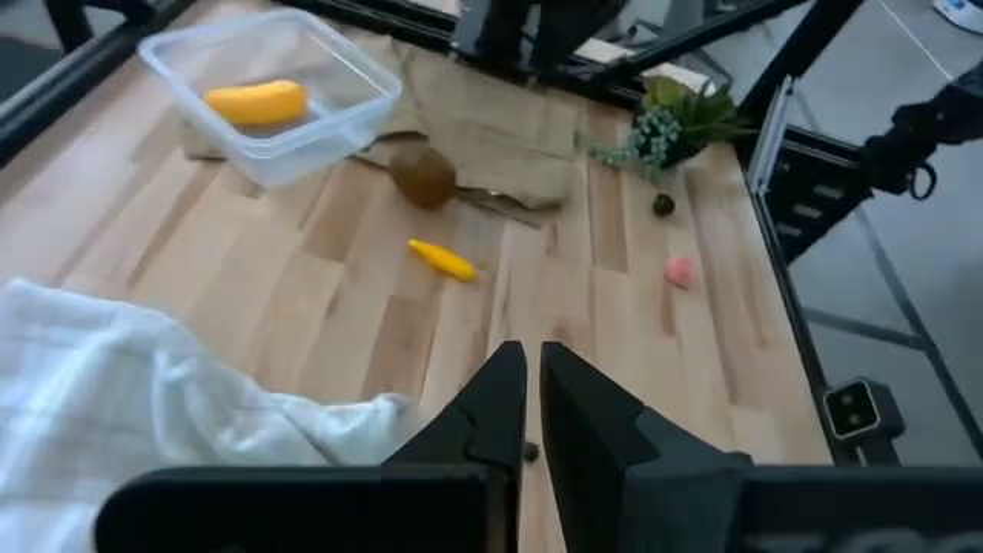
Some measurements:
**Direction check: does moving the white checked cloth at (125, 406) to the yellow toy banana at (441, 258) mean going left or right in the image?
A) left
B) right**
B

**Toward the white checked cloth at (125, 406): must the brown kiwi-like ball shift left or right in the frame?
A) right
B) left**
B

**Taking the yellow toy banana as the reference, is the white checked cloth at (125, 406) farther or closer from the camera's point of view?
A) farther
B) closer**
B

**On the screen, to get to the brown kiwi-like ball, which vertical direction does the white checked cloth at (125, 406) need to take?
A) up
B) down**
A

**If the yellow toy banana is your reference, is the white checked cloth at (125, 406) up or down in this image?
A) down
B) up**
A

